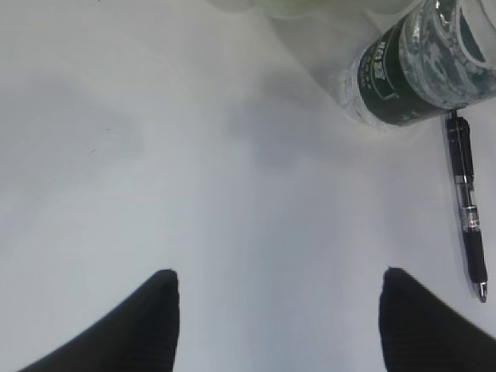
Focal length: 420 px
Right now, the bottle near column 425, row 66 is 5.2 inches from the gripper tips.
